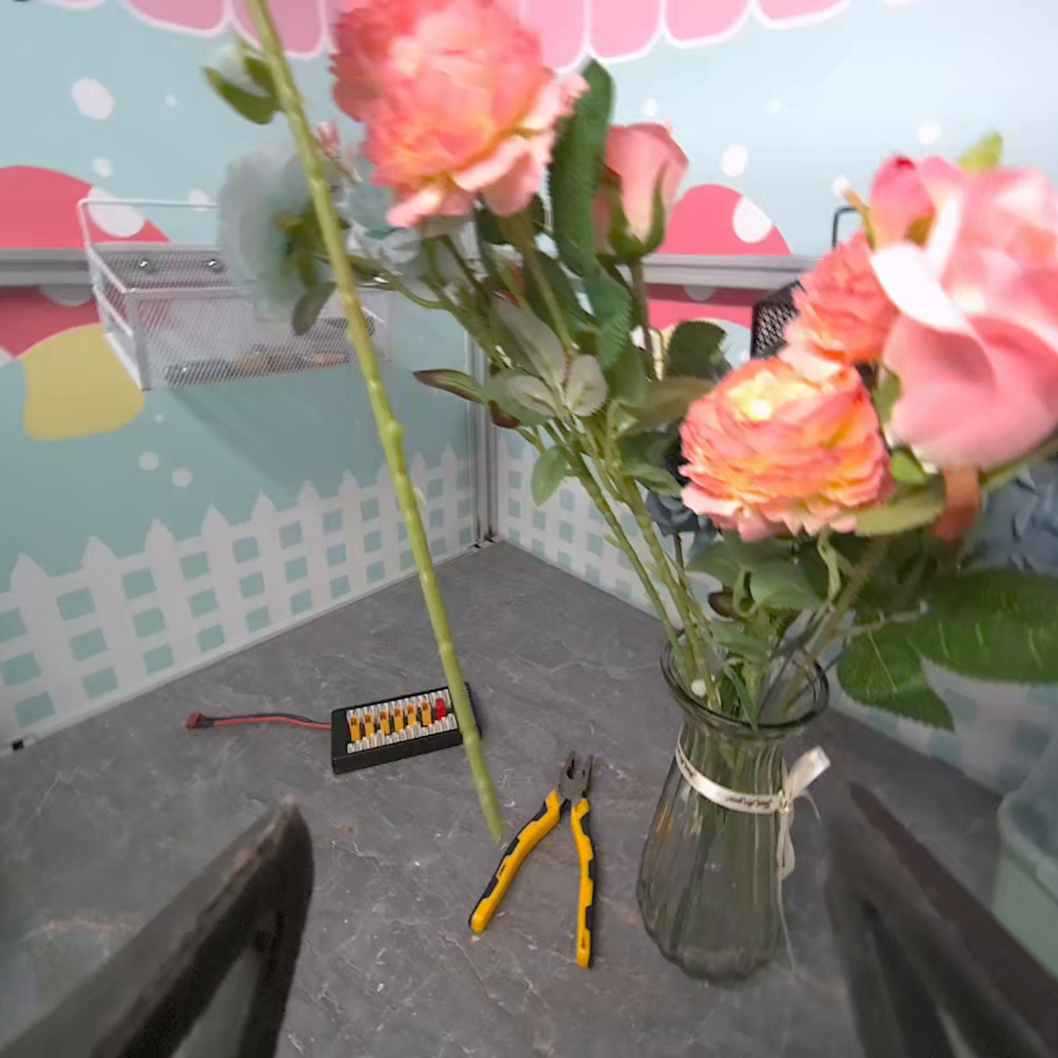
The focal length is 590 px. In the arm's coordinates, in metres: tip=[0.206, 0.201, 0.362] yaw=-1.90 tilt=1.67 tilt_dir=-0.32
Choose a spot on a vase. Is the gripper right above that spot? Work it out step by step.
Vase: pixel (718, 860)
Spot straight below the gripper: below the image
Gap right in the image ≈ 0.105 m
Gap up in the image ≈ 0.208 m
Image right, in the arm's axes = (cos(yaw), sin(yaw)) = (cos(-1.90), sin(-1.90)) = (-0.323, -0.946)
Image up, in the arm's axes = (-sin(yaw), cos(yaw)) = (0.946, -0.323)
Move = gap right × image right + gap up × image up = 0.105 × (-0.323, -0.946) + 0.208 × (0.946, -0.323) = (0.163, -0.167) m
Goal = tip + move = (0.206, 0.201) + (0.163, -0.167) = (0.369, 0.034) m
Length of the move = √(0.163² + (-0.167)²) = 0.233 m
Lined up (within 0.02 m)? 0.233 ≥ 0.02, so no
